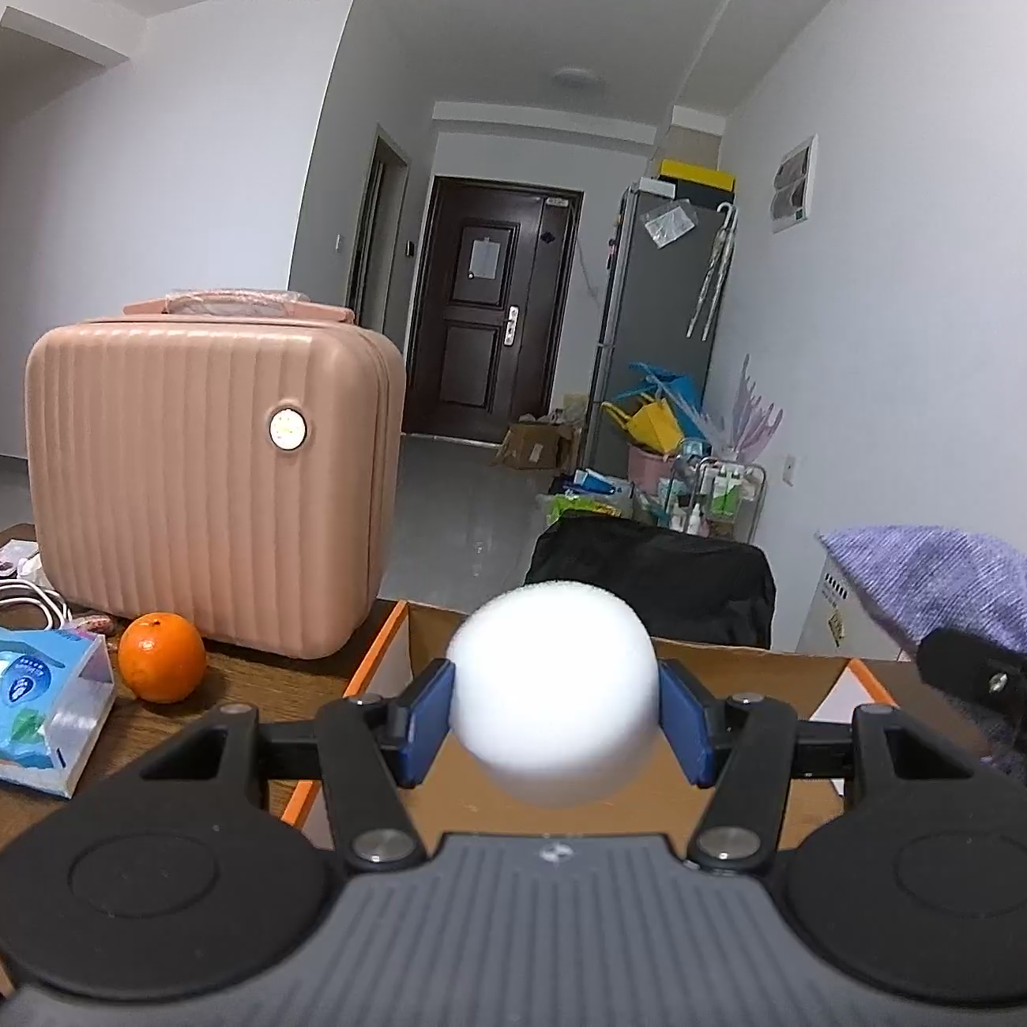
- how wide would u say the round white foam sponge at (555, 690) is
- 4.7 centimetres.
- How far away does the round white foam sponge at (555, 690) sit from the point where this was shot?
- 12.6 centimetres.
- How much distance separates the camera from the pink ribbed case at (165, 490)?
- 33.5 centimetres.
